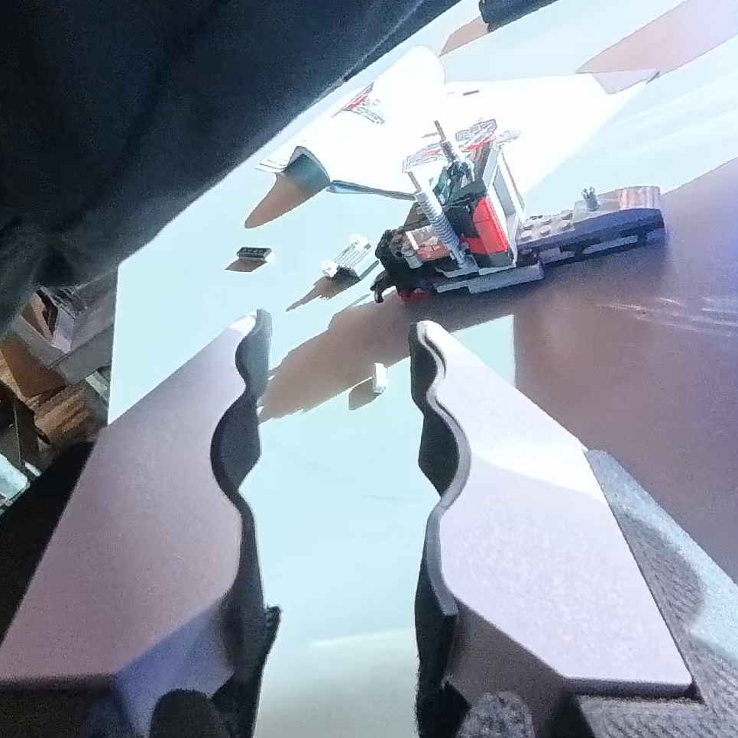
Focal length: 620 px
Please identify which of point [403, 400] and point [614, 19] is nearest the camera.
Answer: point [403, 400]
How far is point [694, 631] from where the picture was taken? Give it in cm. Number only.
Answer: 7.0
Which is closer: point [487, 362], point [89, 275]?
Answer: point [89, 275]
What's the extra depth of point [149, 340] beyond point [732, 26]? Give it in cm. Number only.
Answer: 9.2
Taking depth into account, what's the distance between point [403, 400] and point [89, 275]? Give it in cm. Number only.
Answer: 18.5
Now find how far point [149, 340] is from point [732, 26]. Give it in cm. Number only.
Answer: 40.5
